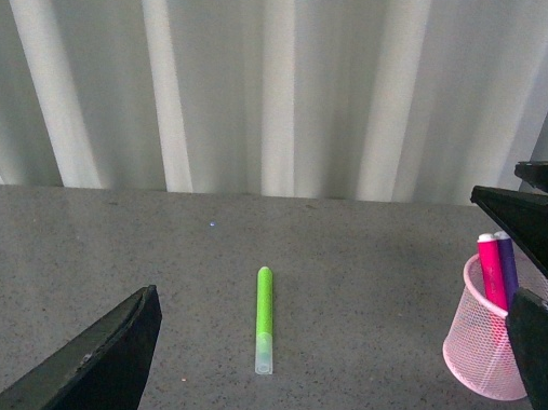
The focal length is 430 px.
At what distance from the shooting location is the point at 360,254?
53.9 centimetres

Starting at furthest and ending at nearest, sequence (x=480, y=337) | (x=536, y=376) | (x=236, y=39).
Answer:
(x=236, y=39), (x=480, y=337), (x=536, y=376)

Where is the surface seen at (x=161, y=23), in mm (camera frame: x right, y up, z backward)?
(-133, 217, -522)

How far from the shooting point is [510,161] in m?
0.602

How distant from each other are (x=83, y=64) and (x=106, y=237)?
0.764 feet

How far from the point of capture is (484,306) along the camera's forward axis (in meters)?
0.326

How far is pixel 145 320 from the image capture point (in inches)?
3.63

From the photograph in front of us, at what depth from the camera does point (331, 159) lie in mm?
650

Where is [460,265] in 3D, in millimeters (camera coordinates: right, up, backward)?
(232, -76, -523)

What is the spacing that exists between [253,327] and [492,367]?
0.219 m

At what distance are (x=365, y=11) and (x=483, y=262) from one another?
0.359 m

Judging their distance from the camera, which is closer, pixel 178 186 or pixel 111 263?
pixel 111 263

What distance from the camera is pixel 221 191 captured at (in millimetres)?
686

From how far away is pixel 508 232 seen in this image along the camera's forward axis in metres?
0.275

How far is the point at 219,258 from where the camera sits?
524 millimetres

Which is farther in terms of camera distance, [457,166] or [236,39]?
[457,166]

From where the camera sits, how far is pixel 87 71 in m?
0.588

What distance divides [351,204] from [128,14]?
40.0 cm

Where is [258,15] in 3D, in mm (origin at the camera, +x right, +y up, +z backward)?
(-19, 238, -546)

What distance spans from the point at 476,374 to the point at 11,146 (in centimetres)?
68.4

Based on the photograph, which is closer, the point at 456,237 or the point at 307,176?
the point at 456,237

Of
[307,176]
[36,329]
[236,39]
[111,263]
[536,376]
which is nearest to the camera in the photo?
[536,376]

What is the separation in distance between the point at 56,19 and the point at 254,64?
0.806 feet
